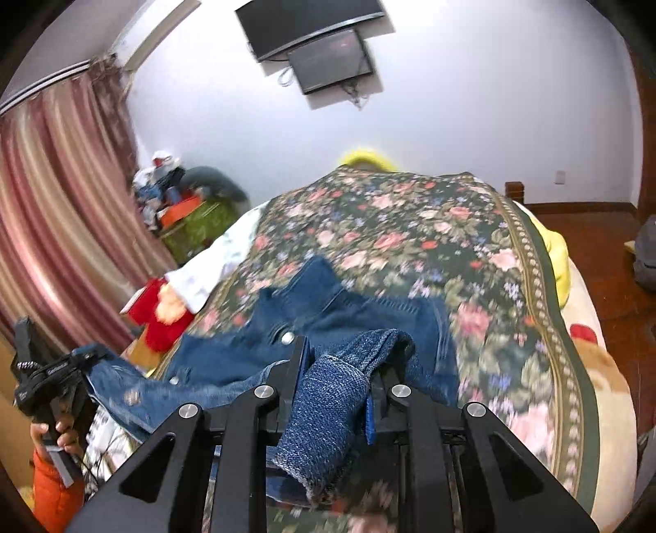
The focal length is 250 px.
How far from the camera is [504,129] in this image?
3.160ft

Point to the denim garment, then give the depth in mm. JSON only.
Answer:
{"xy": [328, 312], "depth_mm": 368}

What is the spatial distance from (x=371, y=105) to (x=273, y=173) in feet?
2.519

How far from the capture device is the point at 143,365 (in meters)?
0.607

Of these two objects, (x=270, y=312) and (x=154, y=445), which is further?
(x=270, y=312)

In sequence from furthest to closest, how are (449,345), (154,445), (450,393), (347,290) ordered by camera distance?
(347,290) → (449,345) → (450,393) → (154,445)

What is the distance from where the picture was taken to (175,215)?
4.321 ft

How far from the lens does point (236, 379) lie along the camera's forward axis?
0.363m

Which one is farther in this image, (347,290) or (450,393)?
(347,290)

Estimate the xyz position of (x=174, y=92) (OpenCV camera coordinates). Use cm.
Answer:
(-112.9, -132.5, 119.1)

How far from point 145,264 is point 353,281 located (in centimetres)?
178.5

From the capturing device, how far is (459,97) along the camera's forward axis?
0.940 meters

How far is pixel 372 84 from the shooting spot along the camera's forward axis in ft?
3.369

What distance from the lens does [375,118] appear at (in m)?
1.163

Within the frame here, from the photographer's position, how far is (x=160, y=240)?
156.7cm

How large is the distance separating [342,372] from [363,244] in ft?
1.360

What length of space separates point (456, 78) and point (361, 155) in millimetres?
724

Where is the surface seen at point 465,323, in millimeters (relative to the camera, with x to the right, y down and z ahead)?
(170, 59, 283)
